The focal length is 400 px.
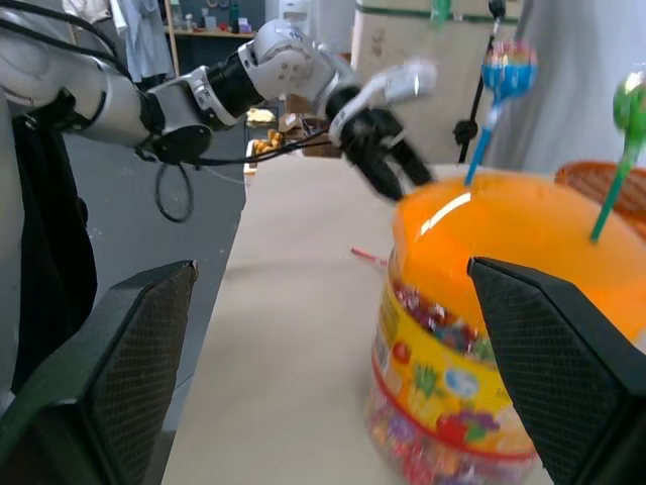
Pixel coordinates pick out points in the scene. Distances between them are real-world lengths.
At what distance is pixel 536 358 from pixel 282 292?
0.385 metres

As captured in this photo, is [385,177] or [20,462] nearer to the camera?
[20,462]

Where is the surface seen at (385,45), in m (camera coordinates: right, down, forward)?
(0.173, -0.483, 0.992)

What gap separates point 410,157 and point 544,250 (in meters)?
0.203

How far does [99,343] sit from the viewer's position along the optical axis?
2.43 inches

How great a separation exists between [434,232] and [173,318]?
161 millimetres

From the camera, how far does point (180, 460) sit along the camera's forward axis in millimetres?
294

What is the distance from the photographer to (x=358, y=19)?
0.965m

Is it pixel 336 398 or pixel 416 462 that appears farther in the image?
pixel 336 398

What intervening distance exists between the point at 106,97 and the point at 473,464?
1.266ft

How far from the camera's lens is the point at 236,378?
35.5 cm

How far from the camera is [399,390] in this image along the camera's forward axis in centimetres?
25.2

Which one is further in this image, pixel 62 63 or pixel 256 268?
pixel 256 268

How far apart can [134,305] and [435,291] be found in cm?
16.6

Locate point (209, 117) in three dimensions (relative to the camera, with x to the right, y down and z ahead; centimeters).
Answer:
(-10.7, -12.3, 40.3)

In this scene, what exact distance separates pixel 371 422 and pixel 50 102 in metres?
0.351

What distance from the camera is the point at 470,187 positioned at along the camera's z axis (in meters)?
0.235

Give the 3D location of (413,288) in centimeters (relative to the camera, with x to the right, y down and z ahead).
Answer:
(5.3, 2.6, 21.8)

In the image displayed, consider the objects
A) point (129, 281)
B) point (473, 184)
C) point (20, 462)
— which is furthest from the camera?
point (473, 184)

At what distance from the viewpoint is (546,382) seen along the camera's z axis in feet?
0.233

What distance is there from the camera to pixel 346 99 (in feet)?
1.262

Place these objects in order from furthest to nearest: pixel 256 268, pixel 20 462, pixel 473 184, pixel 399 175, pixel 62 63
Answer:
1. pixel 256 268
2. pixel 399 175
3. pixel 62 63
4. pixel 473 184
5. pixel 20 462

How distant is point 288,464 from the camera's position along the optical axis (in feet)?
0.978
